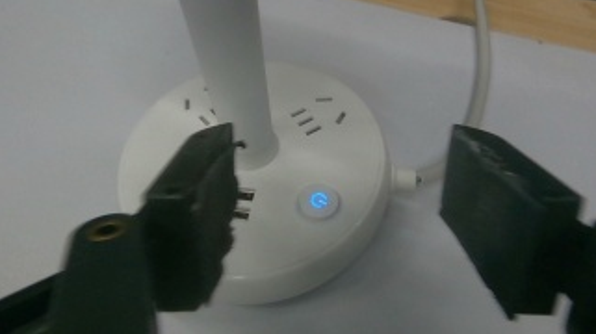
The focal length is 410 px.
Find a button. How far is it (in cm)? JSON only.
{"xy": [318, 197], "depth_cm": 15.7}
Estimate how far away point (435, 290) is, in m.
0.163
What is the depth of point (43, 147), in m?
0.218
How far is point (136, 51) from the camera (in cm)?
26.9
